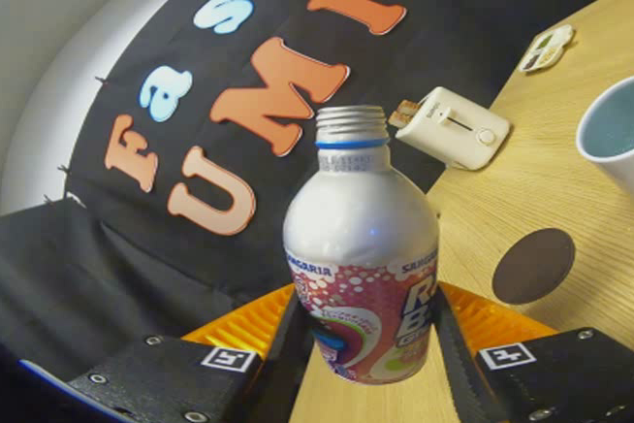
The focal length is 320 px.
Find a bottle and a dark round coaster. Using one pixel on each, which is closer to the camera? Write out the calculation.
Bottle: pixel (362, 219), depth ≈ 10.1 cm
Dark round coaster: pixel (538, 253), depth ≈ 24.1 cm
Comparison: 10.1 < 24.1
Answer: bottle
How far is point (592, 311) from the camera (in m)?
0.145
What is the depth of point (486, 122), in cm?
45.3
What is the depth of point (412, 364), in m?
0.124
